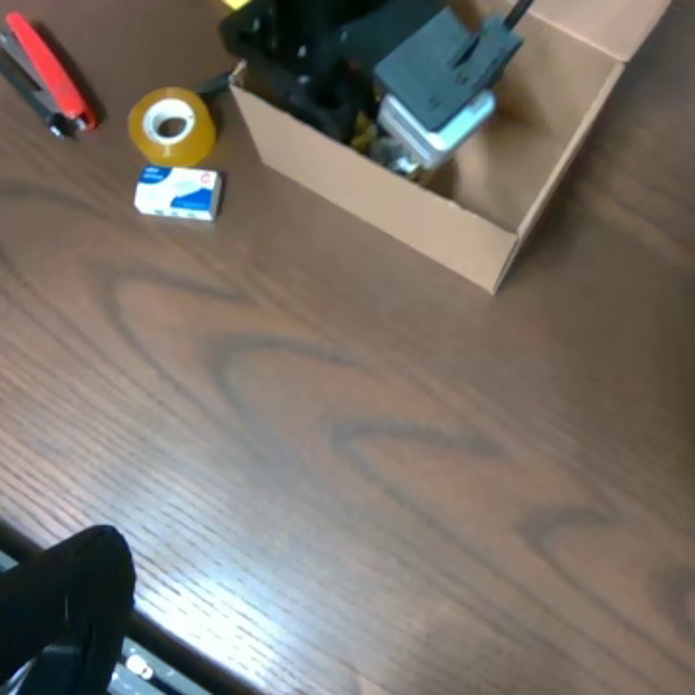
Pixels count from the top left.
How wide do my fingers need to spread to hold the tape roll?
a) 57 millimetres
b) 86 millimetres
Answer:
a
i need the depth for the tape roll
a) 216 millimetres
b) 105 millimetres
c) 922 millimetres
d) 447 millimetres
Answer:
d
